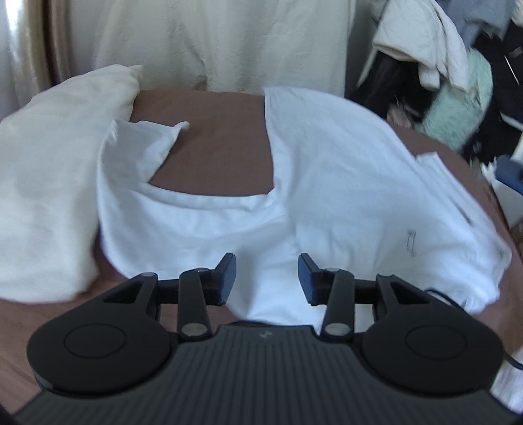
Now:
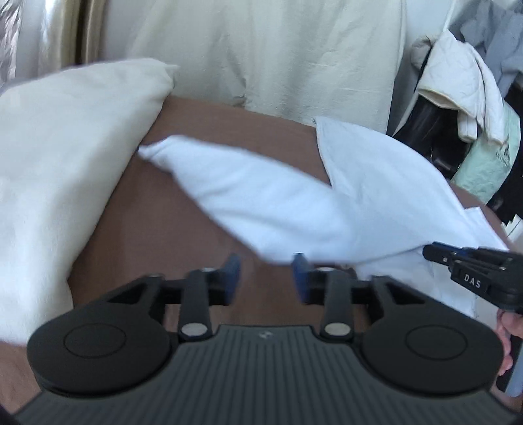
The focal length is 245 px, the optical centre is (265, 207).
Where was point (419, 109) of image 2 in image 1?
[378, 63]
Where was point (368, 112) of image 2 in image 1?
[324, 72]
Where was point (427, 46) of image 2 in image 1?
[383, 2]
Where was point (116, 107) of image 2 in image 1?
[97, 120]
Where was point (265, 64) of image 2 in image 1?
[219, 45]
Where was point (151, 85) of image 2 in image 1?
[121, 91]
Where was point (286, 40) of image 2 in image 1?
[235, 21]
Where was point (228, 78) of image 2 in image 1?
[189, 62]
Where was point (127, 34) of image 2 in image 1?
[92, 38]
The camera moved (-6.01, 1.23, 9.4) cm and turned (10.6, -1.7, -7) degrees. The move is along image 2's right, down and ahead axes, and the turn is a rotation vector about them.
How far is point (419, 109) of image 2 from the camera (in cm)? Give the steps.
Same point in image 1: (378, 63)
Lens distortion: too large to triangulate
Estimated depth: about 75.3 cm
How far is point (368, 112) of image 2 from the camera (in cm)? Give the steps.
Same point in image 1: (324, 72)
Lens distortion: too large to triangulate
Estimated depth: about 66.8 cm
